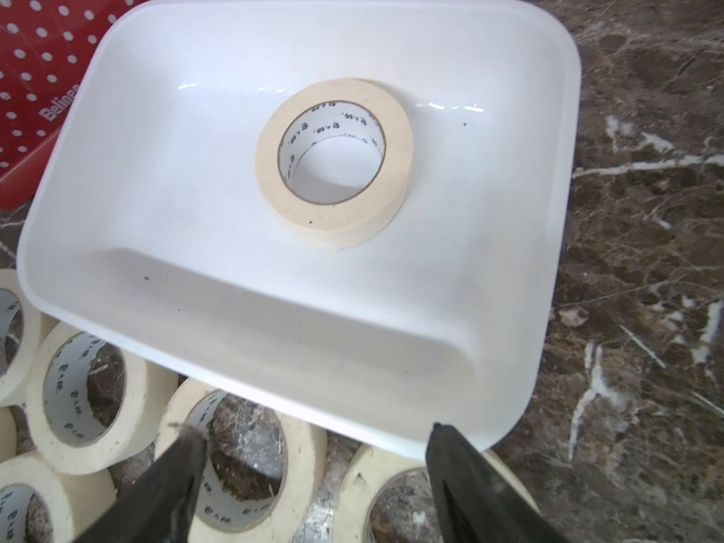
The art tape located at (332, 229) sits 0.14 m from the gripper's fingertips.
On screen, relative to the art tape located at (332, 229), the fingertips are lower.
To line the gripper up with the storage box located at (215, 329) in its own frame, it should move 0.09 m to the left and 0.07 m down.
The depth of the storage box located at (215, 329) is 0.25 m.
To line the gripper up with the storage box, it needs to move 0.09 m to the left.
